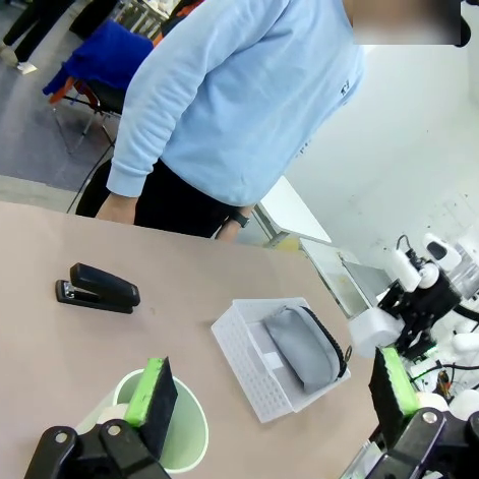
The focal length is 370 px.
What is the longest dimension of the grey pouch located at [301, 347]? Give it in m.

It measures roughly 0.184 metres.

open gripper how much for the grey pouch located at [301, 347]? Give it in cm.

Close to 10.8 centimetres.

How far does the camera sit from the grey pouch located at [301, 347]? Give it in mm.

738 millimetres or so.

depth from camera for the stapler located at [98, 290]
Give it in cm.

Looks like 45.5 centimetres.

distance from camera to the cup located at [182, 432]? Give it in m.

Its depth is about 0.292 metres.

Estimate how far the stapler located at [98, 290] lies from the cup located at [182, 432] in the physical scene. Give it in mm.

~238 millimetres

